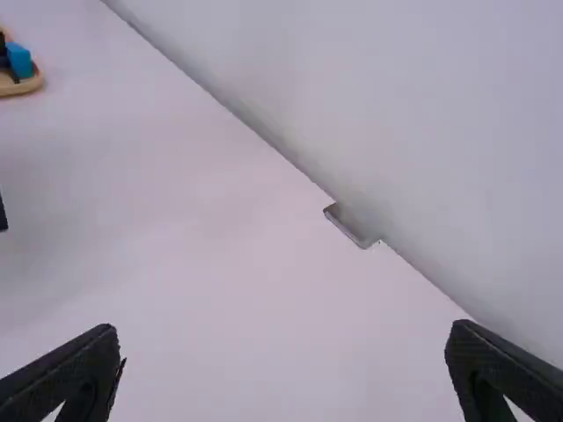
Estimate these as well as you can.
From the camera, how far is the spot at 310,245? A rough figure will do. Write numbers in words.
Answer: thirty-five centimetres
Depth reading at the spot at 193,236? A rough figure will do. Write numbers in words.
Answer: thirty-two centimetres
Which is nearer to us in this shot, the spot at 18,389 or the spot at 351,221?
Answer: the spot at 18,389
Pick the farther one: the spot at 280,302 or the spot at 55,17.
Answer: the spot at 55,17
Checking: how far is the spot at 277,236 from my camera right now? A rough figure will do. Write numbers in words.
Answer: thirty-five centimetres
